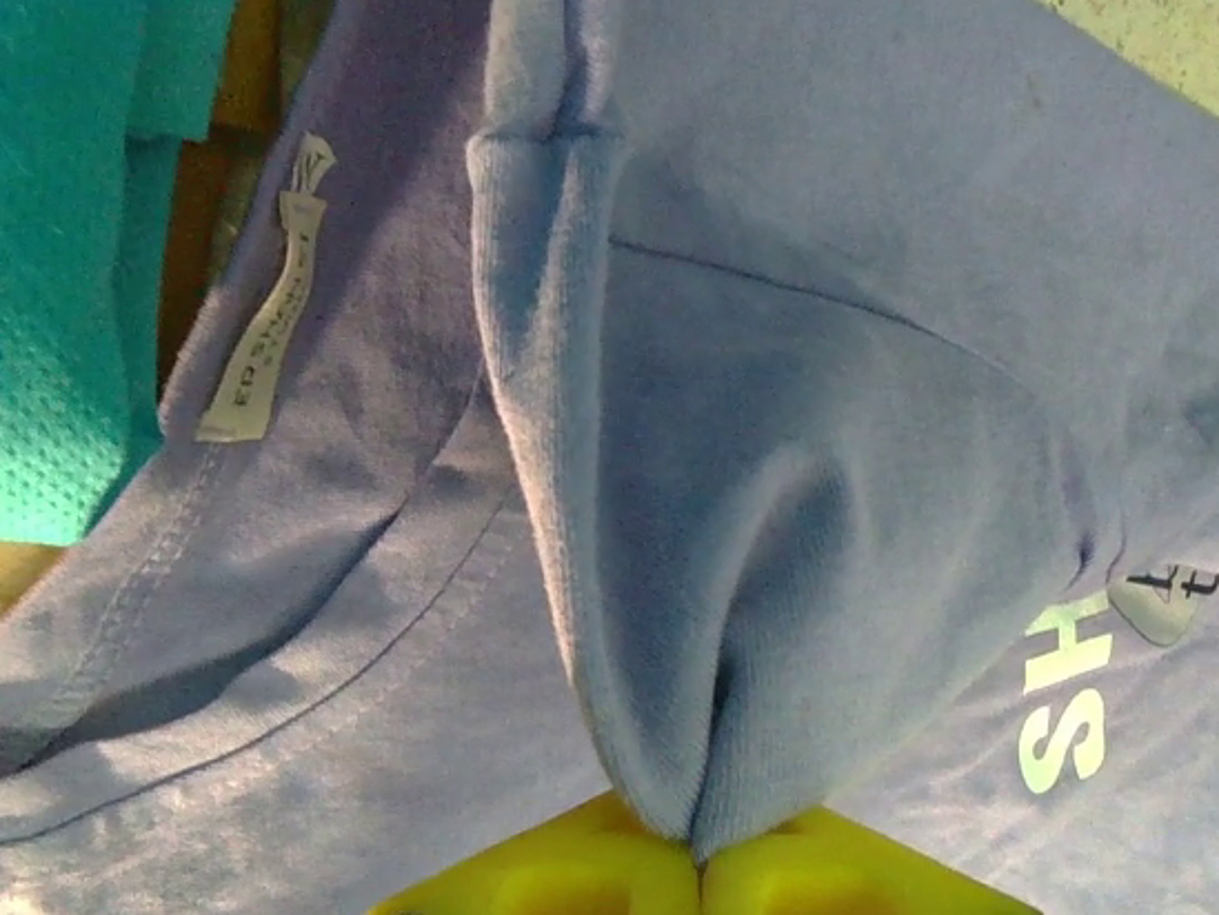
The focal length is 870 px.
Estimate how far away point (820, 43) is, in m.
0.170
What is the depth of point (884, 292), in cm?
18.7
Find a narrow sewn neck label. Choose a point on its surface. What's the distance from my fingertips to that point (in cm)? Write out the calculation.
Where the fingertips would meet: pixel (699, 827), depth ≈ 9.3 cm
Narrow sewn neck label: pixel (240, 409), depth ≈ 14.1 cm
Forward = object depth - fingertip depth = 14.1 - 9.3 = 4.8 cm
Right of the fingertips ≈ -7.5 cm
Down from the fingertips ≈ -5.1 cm
Total distance = sqrt(forward^2 + right^2 + down^2) = sqrt(4.8^2 + (-7.5)^2 + (-5.1)^2) = 10.3 cm
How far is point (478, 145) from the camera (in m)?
0.127
